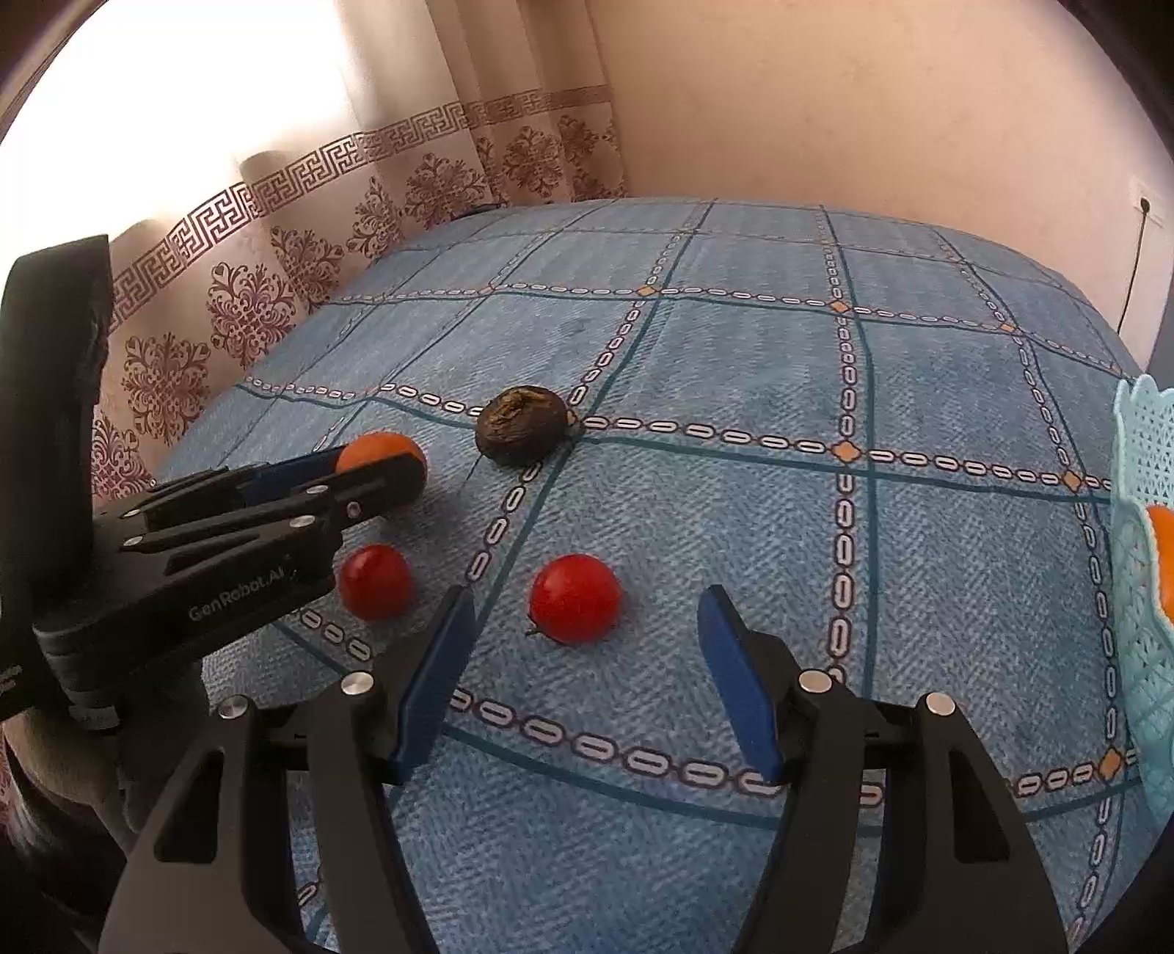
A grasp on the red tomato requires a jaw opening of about 3 centimetres.
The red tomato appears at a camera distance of 13 centimetres.
